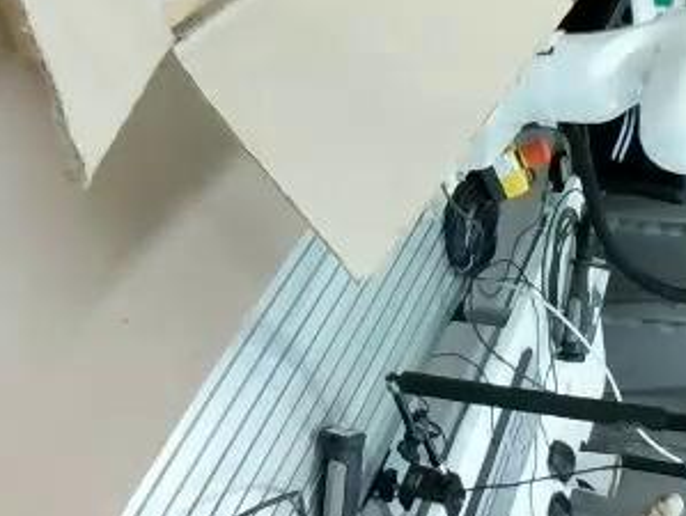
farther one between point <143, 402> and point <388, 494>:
Point <388, 494>
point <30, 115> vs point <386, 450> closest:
Point <30, 115>
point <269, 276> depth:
46.1 cm
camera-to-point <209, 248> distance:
42.2 cm
